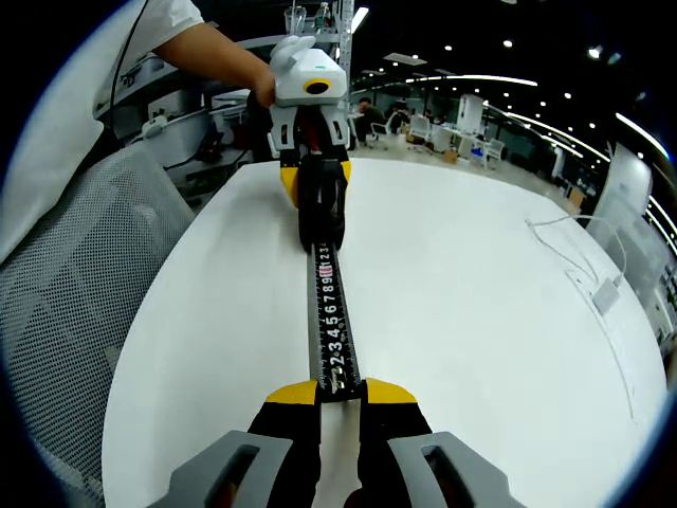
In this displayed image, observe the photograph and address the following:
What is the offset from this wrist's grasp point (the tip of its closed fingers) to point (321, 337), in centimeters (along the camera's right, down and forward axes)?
(-1.6, -1.9, 1.1)

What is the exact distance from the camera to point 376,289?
7.29 inches

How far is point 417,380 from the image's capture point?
12.8cm

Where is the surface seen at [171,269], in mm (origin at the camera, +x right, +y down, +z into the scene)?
(-181, 0, 191)

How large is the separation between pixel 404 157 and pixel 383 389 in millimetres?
3732

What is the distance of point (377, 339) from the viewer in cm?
15.1

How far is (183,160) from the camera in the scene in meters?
0.89

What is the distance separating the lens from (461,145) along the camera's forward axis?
3.38m

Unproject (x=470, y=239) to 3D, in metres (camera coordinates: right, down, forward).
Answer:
(0.166, -0.038, 0.252)

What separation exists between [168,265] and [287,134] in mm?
201

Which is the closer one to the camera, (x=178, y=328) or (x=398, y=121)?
(x=178, y=328)

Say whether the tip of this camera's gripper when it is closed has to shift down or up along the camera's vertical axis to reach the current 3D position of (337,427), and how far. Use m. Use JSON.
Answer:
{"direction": "down", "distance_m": 0.028}

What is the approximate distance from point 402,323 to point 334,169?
15.0 centimetres

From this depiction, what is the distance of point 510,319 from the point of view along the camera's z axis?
0.535ft

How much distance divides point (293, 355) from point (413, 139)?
4939 millimetres

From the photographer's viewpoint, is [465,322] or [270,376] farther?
[465,322]

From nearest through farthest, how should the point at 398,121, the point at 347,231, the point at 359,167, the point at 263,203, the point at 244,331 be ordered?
the point at 244,331, the point at 347,231, the point at 263,203, the point at 359,167, the point at 398,121

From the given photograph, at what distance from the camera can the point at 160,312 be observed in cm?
15.0

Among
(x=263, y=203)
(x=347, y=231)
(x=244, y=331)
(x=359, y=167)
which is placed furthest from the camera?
(x=359, y=167)

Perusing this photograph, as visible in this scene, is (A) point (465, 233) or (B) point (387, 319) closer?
(B) point (387, 319)

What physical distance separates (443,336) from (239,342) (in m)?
0.15

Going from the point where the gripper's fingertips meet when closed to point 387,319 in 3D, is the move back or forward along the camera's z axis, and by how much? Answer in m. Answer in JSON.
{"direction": "forward", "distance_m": 0.039}

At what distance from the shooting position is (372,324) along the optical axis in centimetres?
16.1

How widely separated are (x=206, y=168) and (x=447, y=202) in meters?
1.08

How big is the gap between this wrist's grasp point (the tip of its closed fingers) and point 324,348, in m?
0.02

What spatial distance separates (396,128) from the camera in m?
4.24

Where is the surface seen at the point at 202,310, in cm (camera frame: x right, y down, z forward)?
(-11.4, 3.4, 15.8)
